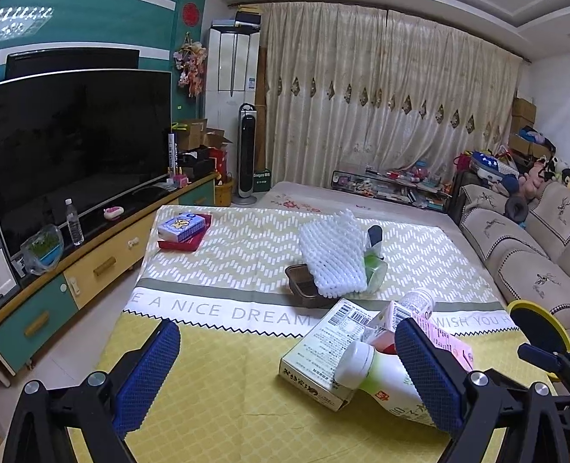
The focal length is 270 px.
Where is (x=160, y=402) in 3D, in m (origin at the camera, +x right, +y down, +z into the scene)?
(-0.115, 0.155, 0.186)

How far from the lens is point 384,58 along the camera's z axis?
2.200 m

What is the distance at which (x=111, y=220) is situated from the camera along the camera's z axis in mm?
1219

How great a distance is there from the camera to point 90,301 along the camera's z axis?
3.706ft

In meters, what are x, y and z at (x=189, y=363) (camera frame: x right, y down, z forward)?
(-0.098, 0.133, 0.233)

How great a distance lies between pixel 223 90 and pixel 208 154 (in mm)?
700

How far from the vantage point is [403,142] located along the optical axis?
2.578 meters

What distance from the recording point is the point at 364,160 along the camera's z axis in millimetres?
2781

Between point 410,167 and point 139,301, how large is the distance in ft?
9.532

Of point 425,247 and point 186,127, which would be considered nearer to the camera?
point 425,247

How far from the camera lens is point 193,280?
35.6 cm

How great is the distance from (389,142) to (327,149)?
0.703 metres

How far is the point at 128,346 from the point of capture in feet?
0.775

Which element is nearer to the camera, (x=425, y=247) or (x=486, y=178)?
(x=425, y=247)

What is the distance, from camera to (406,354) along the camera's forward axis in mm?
88

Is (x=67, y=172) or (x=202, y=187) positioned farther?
(x=202, y=187)

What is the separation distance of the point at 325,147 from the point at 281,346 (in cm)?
276.7

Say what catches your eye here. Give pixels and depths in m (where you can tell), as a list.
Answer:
- yellow-green tablecloth (244,432): 0.175 m
- white foam net (334,255)
- TV (71,152): 1.038 m
- brown tray (300,285): 0.333 m
- red tray (187,244): 0.410 m
- beige sofa (545,259)
